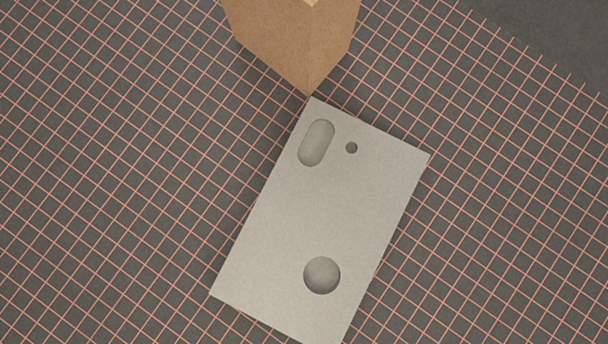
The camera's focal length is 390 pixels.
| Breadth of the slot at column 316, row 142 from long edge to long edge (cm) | 2.3 cm |
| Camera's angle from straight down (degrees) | 6 deg |
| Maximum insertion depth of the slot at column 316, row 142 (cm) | 0.9 cm |
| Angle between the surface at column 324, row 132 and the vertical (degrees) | 90 deg |
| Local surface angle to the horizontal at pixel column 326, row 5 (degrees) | 90 deg |
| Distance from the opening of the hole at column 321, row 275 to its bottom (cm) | 1.8 cm |
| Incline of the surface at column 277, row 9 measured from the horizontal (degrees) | 90 deg |
